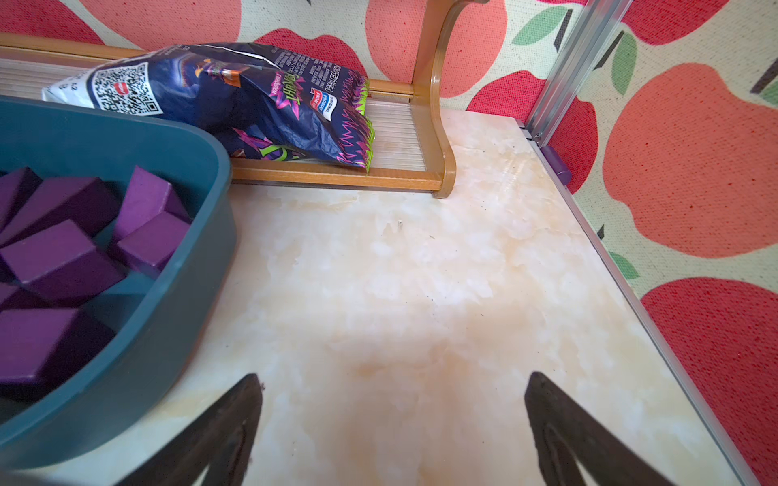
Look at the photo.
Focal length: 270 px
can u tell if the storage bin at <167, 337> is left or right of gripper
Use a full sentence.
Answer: To reach the storage bin at <167, 337>, the hand has to go left.
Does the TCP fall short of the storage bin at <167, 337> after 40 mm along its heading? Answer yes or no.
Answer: No.
